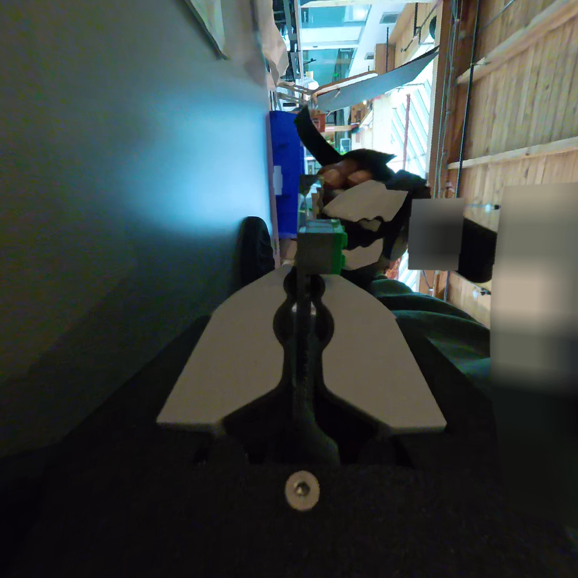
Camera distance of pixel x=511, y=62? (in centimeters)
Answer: 350
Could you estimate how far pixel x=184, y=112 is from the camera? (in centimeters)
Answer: 19
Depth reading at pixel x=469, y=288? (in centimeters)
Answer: 443
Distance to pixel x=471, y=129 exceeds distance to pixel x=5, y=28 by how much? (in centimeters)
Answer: 429
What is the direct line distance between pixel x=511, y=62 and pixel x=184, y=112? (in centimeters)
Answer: 518
